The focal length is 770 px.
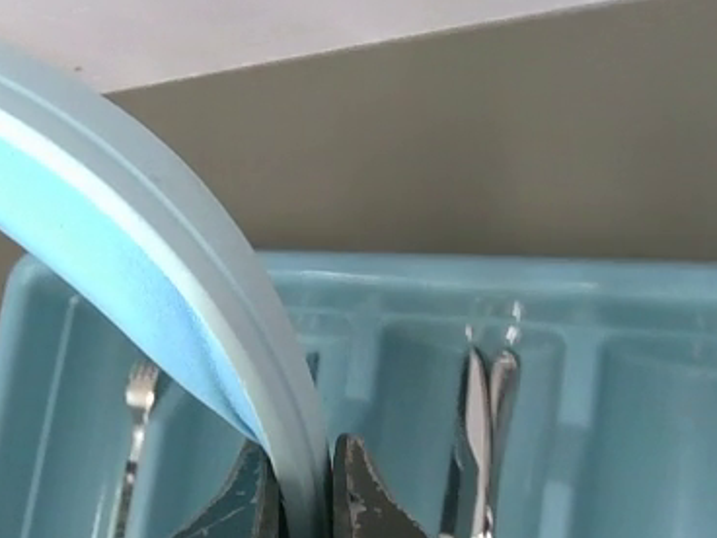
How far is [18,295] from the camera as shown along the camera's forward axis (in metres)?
0.51

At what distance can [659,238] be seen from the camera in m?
0.44

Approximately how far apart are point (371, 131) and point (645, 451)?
0.28m

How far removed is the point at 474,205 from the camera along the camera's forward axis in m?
0.49

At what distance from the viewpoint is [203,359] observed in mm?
116

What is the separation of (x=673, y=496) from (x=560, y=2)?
310 mm

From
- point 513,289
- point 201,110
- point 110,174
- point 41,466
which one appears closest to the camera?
point 110,174

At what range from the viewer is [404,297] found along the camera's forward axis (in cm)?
40.5

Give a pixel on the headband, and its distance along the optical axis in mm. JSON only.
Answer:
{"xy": [102, 164], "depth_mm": 106}

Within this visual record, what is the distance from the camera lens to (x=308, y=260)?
421 millimetres

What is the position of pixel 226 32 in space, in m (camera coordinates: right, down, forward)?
(-0.096, -0.171, 0.570)

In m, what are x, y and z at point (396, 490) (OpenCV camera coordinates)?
(0.023, 0.133, 0.450)

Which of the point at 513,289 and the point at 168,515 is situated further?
the point at 168,515

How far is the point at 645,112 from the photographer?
46.8 cm

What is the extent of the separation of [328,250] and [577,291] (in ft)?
0.68

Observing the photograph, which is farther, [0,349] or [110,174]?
[0,349]

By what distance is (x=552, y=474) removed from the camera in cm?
38.0

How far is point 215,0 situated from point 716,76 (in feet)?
1.06
